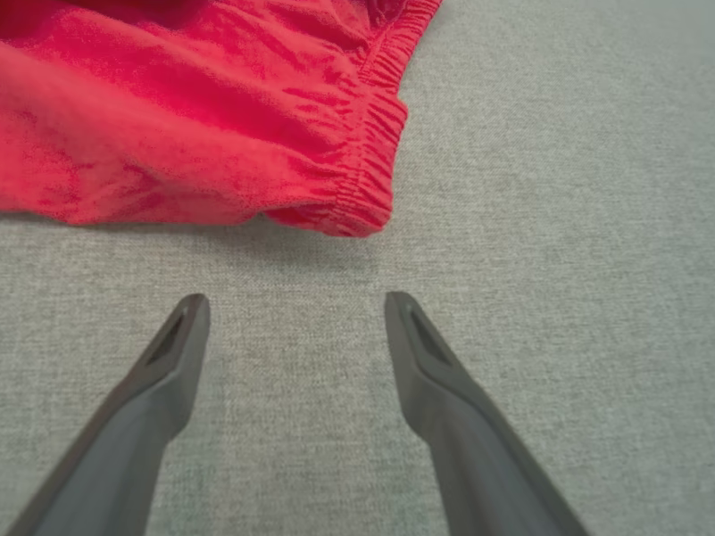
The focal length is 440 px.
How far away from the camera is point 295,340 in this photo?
0.423 ft

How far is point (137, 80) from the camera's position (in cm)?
13.0

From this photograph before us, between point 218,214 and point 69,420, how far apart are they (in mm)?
68

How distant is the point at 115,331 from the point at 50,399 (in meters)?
0.024

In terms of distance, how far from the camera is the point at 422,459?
12.6 centimetres

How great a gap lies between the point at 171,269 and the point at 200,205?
0.024 metres

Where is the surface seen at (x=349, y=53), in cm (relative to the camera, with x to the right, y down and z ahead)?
(-0.3, -8.7, 17.9)

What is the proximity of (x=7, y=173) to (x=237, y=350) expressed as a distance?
0.087 meters

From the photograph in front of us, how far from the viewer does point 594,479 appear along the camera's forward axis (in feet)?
0.450

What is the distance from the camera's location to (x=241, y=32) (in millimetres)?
152

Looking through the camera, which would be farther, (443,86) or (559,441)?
(443,86)

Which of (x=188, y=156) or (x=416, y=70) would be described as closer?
(x=188, y=156)

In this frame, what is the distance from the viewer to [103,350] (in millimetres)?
112

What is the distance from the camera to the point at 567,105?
21.6 centimetres

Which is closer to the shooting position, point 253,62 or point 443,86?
point 253,62

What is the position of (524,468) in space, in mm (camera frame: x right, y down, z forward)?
(24, 30, 70)

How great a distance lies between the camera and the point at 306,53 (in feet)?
0.486
